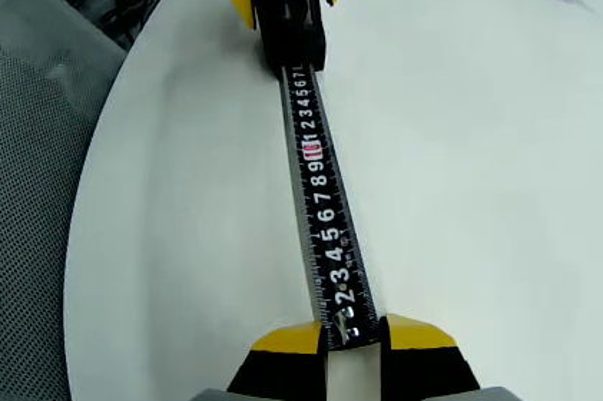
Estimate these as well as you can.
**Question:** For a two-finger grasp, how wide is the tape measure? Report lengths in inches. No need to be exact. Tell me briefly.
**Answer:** Probably around 1 inch.

